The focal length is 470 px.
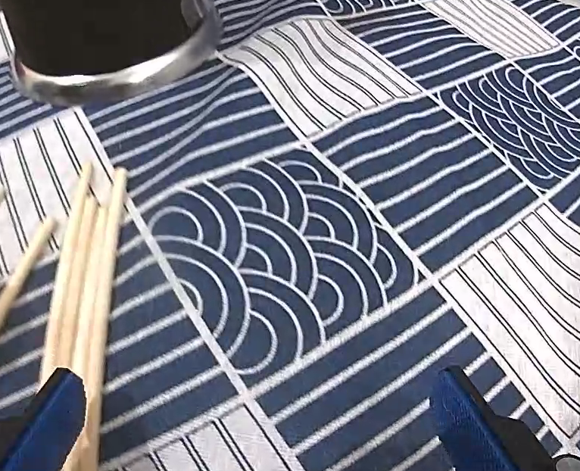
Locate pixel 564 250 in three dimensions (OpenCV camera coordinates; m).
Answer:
(0.112, 0.005, 0.166)

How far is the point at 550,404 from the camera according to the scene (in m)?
0.130

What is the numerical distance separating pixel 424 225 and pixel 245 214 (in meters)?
0.065

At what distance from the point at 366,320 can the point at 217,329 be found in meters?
0.046

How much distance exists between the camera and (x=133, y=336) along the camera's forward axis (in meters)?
0.135

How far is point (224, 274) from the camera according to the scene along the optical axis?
0.492ft

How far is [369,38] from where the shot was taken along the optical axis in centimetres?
23.8

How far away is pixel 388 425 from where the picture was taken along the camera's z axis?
0.125 meters

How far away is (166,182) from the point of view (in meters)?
0.169

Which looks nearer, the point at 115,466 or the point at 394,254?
the point at 115,466

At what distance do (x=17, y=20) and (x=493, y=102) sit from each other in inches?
9.15

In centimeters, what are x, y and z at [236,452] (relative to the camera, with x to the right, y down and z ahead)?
(-1.4, 6.0, 11.8)

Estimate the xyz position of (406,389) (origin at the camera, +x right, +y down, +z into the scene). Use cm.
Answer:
(3.6, 4.6, 13.2)

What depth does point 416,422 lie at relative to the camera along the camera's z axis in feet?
0.414

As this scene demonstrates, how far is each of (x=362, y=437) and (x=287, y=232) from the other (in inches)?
2.87

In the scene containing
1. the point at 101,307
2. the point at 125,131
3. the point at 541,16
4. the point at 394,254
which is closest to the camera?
the point at 101,307

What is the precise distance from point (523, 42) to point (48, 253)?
0.294 metres

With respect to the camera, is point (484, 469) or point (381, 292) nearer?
point (484, 469)

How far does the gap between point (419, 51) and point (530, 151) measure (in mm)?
83

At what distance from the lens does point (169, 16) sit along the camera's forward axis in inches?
7.35

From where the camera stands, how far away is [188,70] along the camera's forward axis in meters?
0.210

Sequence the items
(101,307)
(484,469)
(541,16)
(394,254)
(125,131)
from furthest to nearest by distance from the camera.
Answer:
1. (541,16)
2. (125,131)
3. (394,254)
4. (101,307)
5. (484,469)

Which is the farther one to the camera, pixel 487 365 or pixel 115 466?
pixel 487 365
